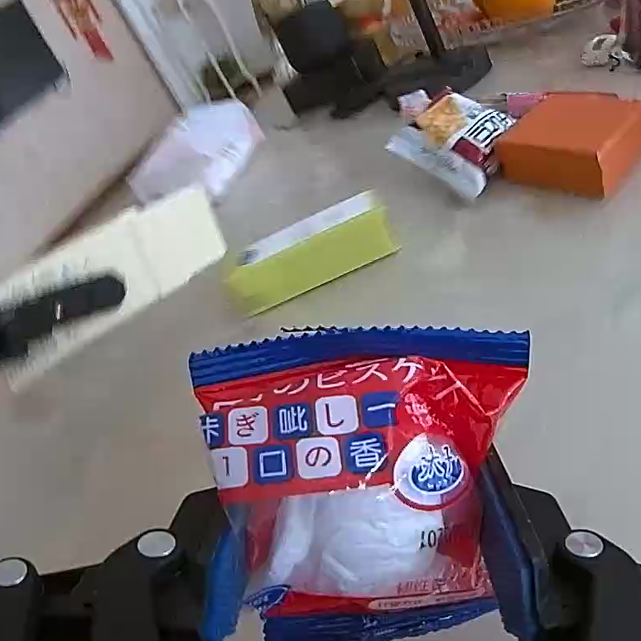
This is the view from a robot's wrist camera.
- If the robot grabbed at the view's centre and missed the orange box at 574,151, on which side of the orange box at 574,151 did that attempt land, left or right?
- left
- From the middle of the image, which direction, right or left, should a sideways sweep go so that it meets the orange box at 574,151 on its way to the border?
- right
